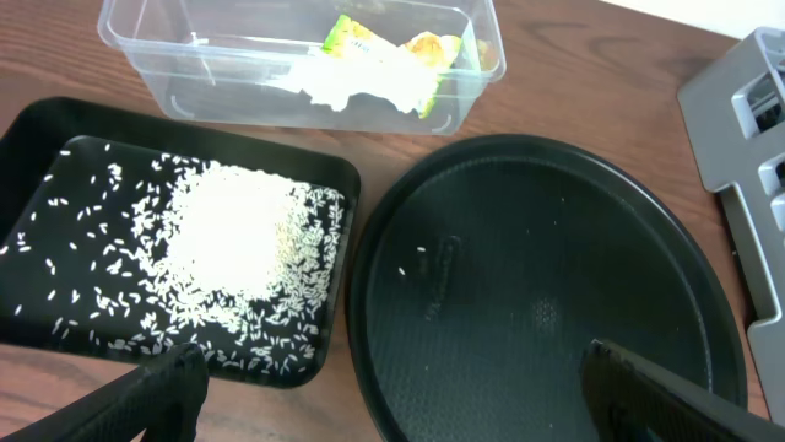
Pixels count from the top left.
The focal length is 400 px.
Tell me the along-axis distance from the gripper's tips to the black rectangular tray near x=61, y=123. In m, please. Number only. 0.268
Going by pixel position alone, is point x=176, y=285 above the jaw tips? yes
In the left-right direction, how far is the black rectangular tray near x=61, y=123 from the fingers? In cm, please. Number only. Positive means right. -28.4
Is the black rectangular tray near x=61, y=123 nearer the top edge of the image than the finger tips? yes
